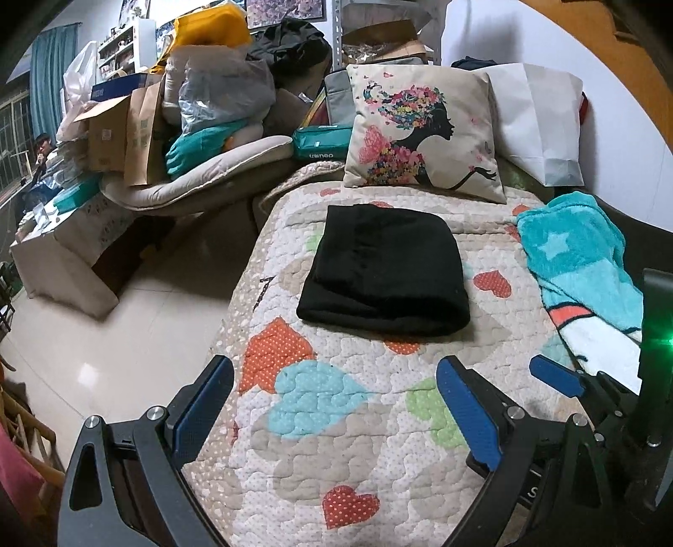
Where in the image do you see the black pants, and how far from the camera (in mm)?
[385, 269], 286 mm

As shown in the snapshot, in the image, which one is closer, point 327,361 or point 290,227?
point 327,361

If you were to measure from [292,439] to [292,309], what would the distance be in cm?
16.0

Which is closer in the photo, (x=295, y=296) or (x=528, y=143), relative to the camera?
(x=295, y=296)

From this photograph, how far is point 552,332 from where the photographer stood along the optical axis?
26.1 cm

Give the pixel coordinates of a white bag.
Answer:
(543,122)

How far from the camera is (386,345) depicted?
0.904 ft

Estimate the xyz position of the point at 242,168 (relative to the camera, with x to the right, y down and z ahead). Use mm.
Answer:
(-224, -275, 548)

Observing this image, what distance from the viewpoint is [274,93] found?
0.709m

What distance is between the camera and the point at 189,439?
0.064 metres

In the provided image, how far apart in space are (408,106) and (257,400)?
609 millimetres

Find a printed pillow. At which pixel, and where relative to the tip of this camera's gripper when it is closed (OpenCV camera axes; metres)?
[425,131], offset (0.191, -0.362, 0.331)

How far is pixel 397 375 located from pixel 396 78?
0.632 meters

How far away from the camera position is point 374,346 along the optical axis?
0.274 m

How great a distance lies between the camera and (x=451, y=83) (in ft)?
1.411

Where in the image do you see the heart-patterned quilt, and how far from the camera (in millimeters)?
[337,421], 214 millimeters

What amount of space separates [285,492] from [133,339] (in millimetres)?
862

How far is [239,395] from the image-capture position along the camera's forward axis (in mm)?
241

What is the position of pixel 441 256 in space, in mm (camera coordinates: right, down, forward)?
(126, -32, 291)

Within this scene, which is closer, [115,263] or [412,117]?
[412,117]

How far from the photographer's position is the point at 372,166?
0.525 metres
